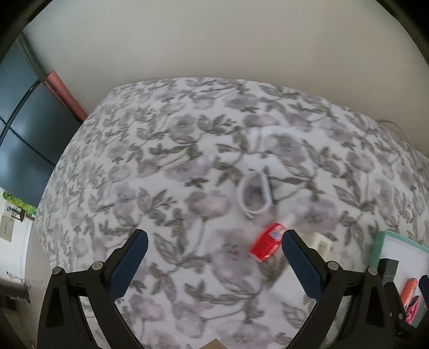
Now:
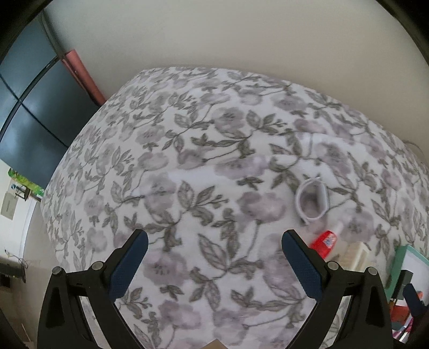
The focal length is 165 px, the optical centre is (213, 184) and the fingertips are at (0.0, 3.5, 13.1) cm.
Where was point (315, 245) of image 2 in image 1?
[262, 239]
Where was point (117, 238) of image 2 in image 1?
[94, 243]
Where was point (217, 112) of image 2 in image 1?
[172, 121]
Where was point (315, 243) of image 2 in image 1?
[262, 237]
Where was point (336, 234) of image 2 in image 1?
[286, 225]
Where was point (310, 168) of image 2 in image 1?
[255, 162]
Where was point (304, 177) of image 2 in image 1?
[250, 171]
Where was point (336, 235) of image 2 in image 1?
[285, 227]
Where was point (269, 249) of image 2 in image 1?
[215, 244]
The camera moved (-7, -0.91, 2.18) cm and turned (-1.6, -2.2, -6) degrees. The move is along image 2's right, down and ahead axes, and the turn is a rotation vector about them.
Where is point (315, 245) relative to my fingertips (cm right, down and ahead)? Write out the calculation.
Match in image 1: (262, 239)
Lens distortion: too large to triangulate
Estimated depth ≈ 17.0 cm
Right of the camera ≈ 13.0 cm
Down from the camera ≈ 7.7 cm
From the fingertips = (right, down, depth) − fingertips = (13.0, 7.7, 17.0) − (0.0, 3.5, 13.1) = (13.0, 4.2, 3.9) cm
Between the fingers? no
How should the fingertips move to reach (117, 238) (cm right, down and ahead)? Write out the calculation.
Match in image 1: (94, 243)
Lens distortion: too large to triangulate
Estimated depth ≈ 24.2 cm
Right of the camera ≈ -16.9 cm
Down from the camera ≈ 9.5 cm
From the fingertips = (right, down, depth) − fingertips = (-16.9, 9.5, 24.2) − (0.0, 3.5, 13.1) = (-16.9, 6.0, 11.1) cm
Between the fingers? no
